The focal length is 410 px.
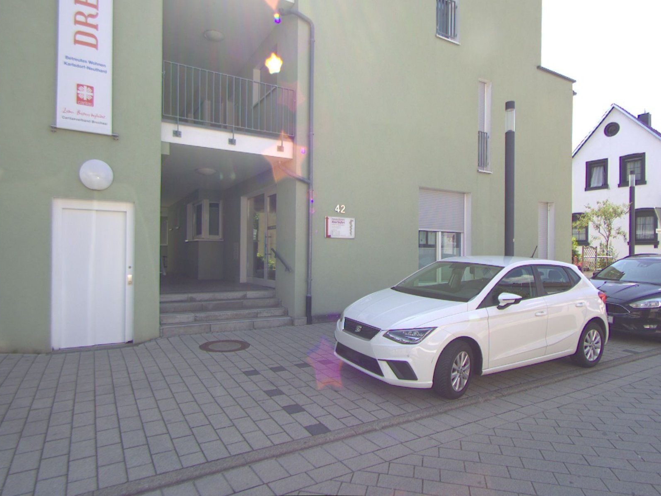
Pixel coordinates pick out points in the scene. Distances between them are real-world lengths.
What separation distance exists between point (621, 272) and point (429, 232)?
14.1 ft

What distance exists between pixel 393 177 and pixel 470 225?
2.76 m

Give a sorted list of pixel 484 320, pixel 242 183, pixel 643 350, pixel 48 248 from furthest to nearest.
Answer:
pixel 242 183 > pixel 643 350 > pixel 48 248 > pixel 484 320

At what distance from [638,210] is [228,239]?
2177 centimetres

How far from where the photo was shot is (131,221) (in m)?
6.53

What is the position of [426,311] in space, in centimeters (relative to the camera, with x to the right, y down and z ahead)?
(103, 66, 442)

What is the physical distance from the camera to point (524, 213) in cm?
1184

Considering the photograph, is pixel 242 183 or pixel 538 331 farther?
pixel 242 183

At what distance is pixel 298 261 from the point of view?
8.07 m

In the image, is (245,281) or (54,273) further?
(245,281)

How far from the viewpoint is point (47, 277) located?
6025 millimetres

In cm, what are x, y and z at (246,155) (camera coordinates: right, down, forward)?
(-166, -174, 793)

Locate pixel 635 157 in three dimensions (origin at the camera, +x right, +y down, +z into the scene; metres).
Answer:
(16.25, -4.65, 22.13)

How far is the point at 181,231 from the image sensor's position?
13909mm

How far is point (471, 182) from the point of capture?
10710 millimetres

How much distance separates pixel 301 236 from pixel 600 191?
22.0m

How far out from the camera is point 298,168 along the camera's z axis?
26.5ft

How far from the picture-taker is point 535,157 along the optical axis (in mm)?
12102

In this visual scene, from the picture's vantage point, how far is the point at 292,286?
8.02 metres

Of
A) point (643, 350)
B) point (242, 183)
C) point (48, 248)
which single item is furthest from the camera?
point (242, 183)

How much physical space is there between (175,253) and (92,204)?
28.7 feet

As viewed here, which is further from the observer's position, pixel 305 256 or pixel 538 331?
pixel 305 256

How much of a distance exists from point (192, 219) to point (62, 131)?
24.6ft
